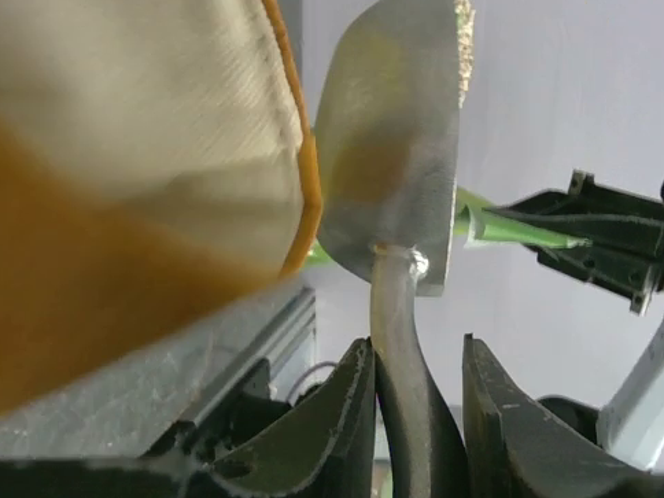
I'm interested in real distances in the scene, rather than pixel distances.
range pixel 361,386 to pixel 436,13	10.6 cm.
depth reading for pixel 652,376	51.0 cm.
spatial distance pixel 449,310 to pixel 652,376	43.4 cm.
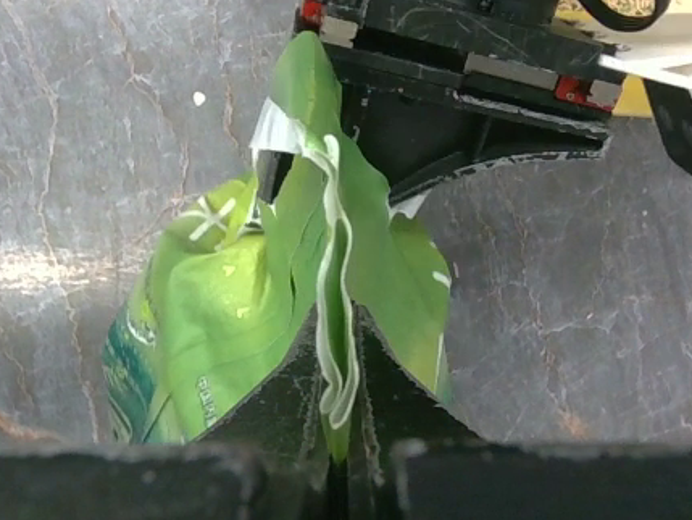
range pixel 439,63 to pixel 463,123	2.1 cm.
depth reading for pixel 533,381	42.0 cm.
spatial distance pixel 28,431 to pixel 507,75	33.1 cm.
